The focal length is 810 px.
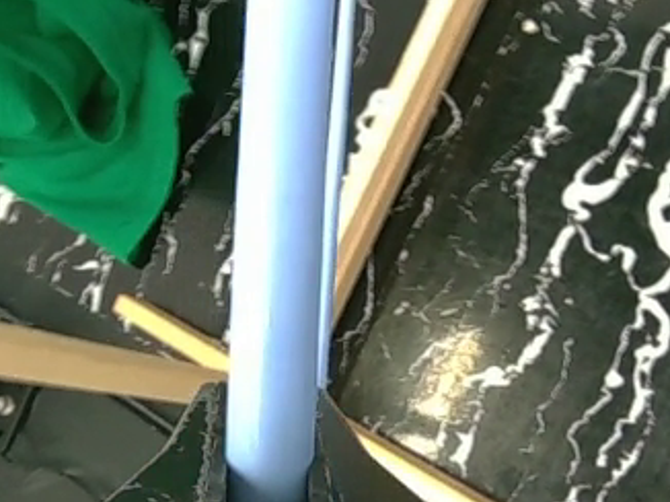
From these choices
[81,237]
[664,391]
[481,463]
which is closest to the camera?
[664,391]

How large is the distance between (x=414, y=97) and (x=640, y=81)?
0.110 m

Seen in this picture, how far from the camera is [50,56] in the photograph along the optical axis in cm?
49.1

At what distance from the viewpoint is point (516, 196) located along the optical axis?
0.426m

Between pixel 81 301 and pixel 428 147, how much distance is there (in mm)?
263

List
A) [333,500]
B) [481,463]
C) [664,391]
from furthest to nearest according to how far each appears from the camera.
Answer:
[481,463], [664,391], [333,500]

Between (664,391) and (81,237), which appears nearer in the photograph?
(664,391)

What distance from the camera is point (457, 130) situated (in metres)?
0.451

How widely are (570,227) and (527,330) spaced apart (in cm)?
5.5

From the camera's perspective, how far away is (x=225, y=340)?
48.5 cm

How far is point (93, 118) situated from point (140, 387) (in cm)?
26.3

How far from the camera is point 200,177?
52.6cm

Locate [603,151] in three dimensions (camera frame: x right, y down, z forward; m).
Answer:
(0.132, -0.049, 0.411)

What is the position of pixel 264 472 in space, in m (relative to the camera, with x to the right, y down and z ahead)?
(-0.009, 0.027, 0.098)

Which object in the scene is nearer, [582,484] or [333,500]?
[333,500]

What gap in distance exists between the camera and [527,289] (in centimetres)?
41.0

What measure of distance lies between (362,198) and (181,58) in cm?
20.9

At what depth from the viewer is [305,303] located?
99mm

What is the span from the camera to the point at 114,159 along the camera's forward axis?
0.550m

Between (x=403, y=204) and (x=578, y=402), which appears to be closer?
(x=578, y=402)

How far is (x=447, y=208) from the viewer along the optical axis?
0.441m

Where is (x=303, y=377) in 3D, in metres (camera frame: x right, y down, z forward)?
(-0.004, 0.016, 0.099)

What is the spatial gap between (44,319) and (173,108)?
182 millimetres
